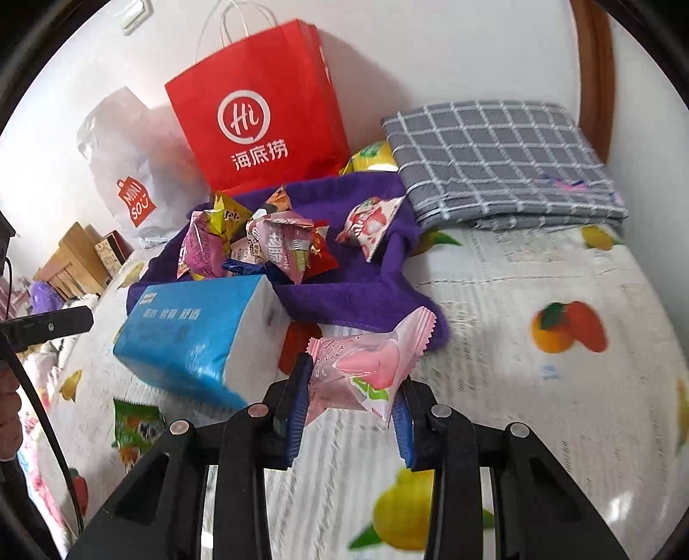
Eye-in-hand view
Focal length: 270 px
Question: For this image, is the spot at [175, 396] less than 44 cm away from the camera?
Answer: Yep

